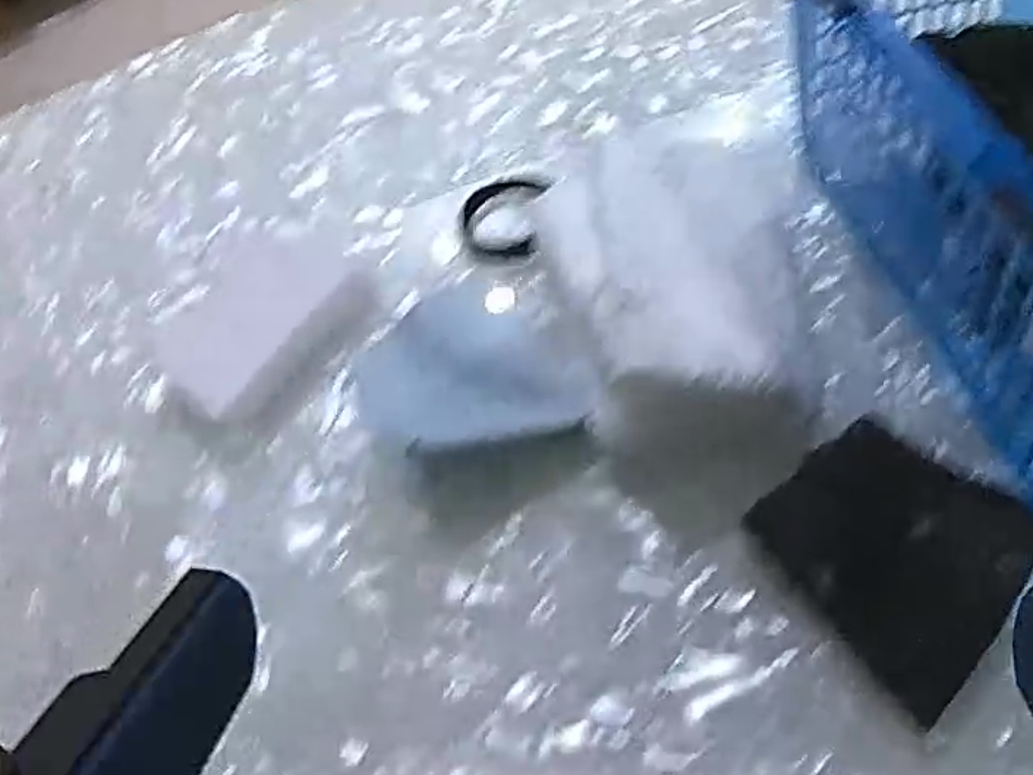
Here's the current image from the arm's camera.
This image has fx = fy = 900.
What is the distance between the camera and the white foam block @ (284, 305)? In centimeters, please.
Looks like 36.0 centimeters.
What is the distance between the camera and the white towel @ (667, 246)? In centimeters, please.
34.4 centimeters.
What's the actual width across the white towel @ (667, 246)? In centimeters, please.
8.7 centimeters, roughly.
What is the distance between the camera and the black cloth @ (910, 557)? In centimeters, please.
About 29.1 centimeters.
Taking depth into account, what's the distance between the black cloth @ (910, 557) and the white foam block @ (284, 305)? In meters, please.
Estimated: 0.267 meters.
